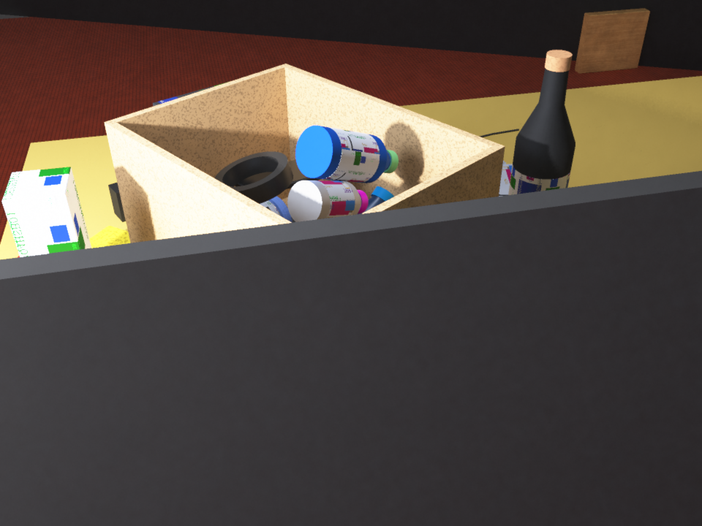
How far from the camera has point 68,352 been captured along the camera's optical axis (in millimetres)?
426

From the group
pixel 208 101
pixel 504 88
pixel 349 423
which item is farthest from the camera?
pixel 504 88

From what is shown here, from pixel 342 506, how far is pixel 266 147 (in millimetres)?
675

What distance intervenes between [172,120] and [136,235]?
164 millimetres

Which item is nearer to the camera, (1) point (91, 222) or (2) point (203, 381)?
(2) point (203, 381)

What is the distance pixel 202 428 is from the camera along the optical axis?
48.5 cm

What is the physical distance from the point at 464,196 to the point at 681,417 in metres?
0.343

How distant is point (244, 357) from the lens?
0.459 m

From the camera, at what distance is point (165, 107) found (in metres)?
0.961

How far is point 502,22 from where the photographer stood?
4146 millimetres

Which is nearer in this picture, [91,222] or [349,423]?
[349,423]

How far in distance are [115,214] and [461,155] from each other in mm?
581

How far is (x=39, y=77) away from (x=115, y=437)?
158.19 inches

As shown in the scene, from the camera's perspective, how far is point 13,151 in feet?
10.651

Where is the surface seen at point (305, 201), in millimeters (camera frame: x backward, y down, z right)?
(-828, -70, -52)

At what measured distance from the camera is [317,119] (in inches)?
42.22

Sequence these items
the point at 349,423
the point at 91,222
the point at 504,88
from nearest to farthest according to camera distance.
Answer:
the point at 349,423 < the point at 91,222 < the point at 504,88

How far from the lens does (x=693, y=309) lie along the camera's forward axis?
1.741ft

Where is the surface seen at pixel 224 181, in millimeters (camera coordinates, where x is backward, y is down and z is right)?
(-946, -106, -165)

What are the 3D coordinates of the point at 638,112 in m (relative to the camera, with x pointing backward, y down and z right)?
(-1.474, -0.305, 0.583)

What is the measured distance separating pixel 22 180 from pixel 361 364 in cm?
53.7

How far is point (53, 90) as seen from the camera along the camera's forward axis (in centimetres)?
384.5
